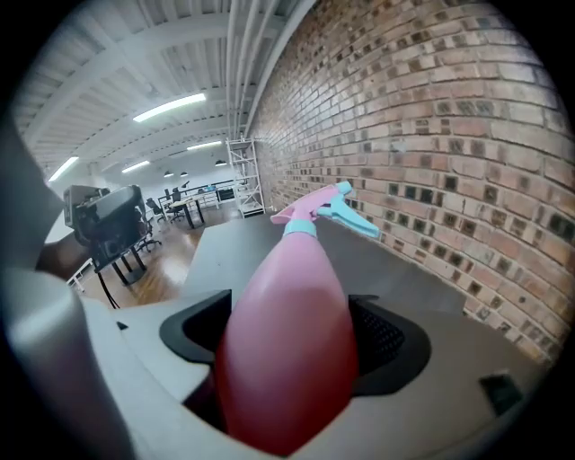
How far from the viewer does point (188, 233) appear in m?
2.954

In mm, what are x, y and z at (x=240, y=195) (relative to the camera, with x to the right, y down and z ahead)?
(-1330, -862, 3625)

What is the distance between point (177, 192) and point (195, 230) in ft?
6.174

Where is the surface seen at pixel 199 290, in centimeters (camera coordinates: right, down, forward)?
(-30.7, 22.7, 39.5)

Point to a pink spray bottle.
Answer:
(286,351)

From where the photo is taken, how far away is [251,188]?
4171 mm

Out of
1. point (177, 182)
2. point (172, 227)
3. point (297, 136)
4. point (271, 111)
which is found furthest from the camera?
point (177, 182)

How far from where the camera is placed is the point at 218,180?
16.152 ft

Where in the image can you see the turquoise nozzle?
(349, 211)

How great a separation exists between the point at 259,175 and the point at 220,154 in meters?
2.677

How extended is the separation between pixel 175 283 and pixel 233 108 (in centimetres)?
340.6

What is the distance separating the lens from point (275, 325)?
0.202 feet

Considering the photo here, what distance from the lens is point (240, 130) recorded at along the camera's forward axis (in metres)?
3.774

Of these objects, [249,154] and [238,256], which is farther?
[249,154]

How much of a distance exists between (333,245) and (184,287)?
0.640m

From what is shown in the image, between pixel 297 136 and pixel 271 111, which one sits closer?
pixel 297 136

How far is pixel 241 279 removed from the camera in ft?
1.456

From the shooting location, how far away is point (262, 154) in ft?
8.064

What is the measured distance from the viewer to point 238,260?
0.559 metres
